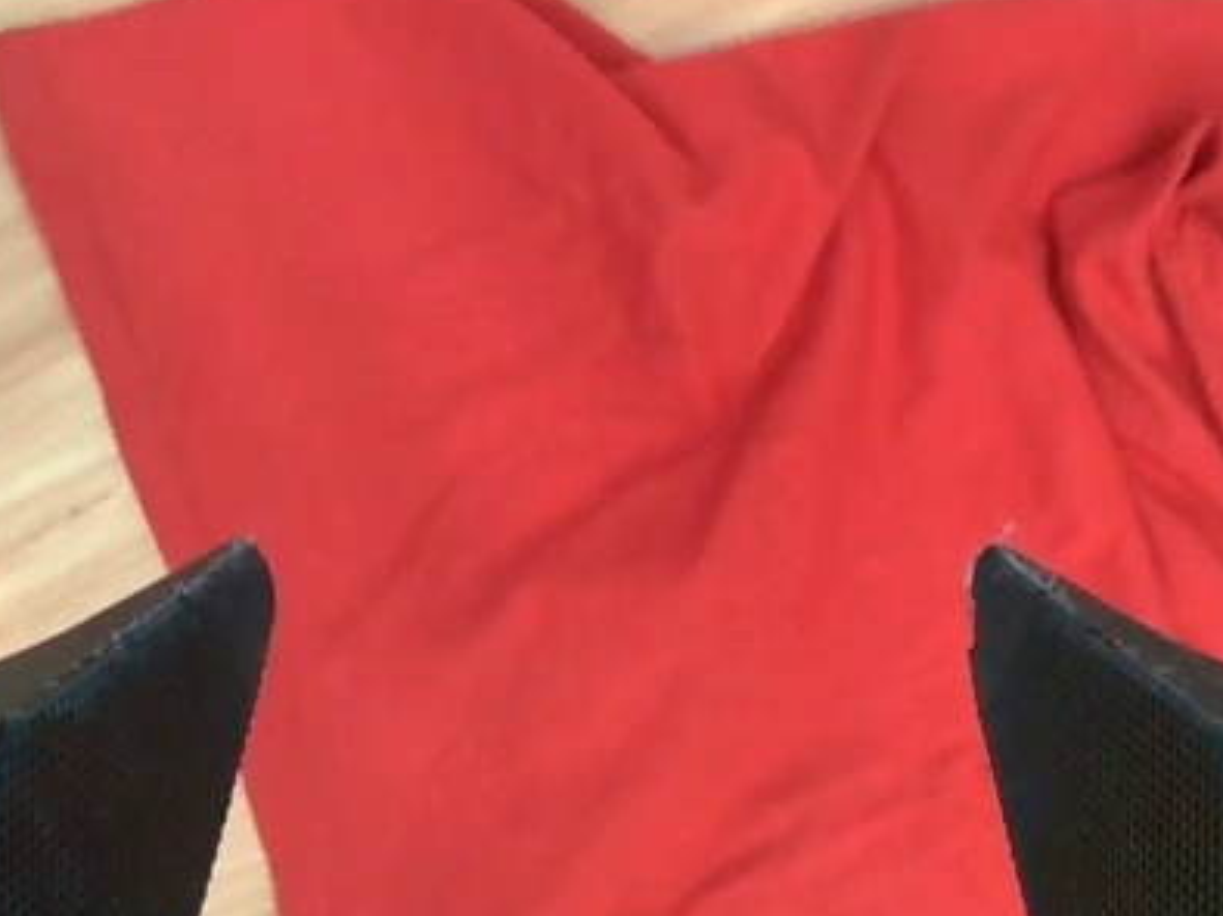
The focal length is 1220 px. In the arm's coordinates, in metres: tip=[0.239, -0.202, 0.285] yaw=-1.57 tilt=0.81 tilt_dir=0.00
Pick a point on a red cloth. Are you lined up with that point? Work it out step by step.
Red cloth: at (622, 386)
Where the gripper would land if lowered vertically: (623, 430)
Gap right in the picture ≈ -0.001 m
Gap up in the picture ≈ 0.015 m
Picture right, in the arm's axes = (cos(yaw), sin(yaw)) = (cos(-1.57), sin(-1.57)) = (0.001, -1.000)
Picture up, in the arm's axes = (-sin(yaw), cos(yaw)) = (1.000, 0.001)
Move = gap right × picture right + gap up × picture up = -0.001 × (0.001, -1.000) + 0.015 × (1.000, 0.001) = (0.015, 0.001) m
Target = tip + move = (0.239, -0.202) + (0.015, 0.001) = (0.254, -0.201) m
Length of the move = √(0.015² + 0.001²) = 0.015 m
Lined up (within 0.02 m)? 0.015 < 0.02, so yes
